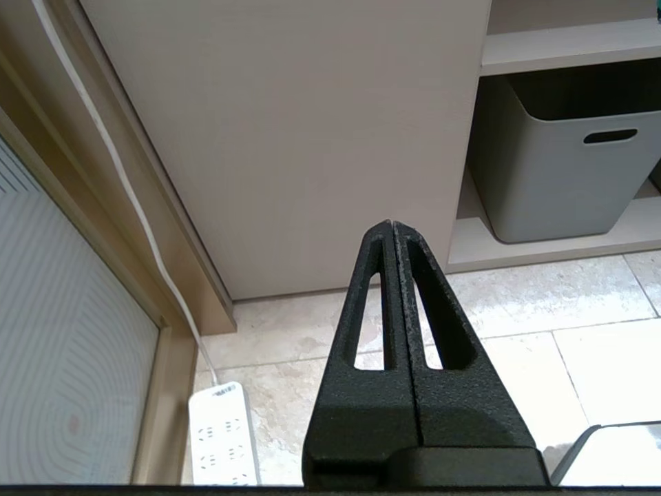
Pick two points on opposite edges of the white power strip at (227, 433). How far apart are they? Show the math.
Physical size ≈ 10.0 cm
Opposite edges: (190, 437), (251, 432)
Size in pixels = √((251 − 190)² + (437 − 432)²) = 61 px
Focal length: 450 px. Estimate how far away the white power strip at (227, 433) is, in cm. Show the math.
Depth = focal length × physical size ÷ size in pixels = 450 × 10.0 ÷ 61 = 73.8 cm
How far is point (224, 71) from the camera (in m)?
0.491
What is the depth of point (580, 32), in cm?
56.9
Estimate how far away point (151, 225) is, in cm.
60.4
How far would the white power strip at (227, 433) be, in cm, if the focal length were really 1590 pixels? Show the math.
Depth = focal length × physical size ÷ size in pixels = 1590 × 10.0 ÷ 61 = 260.7 cm
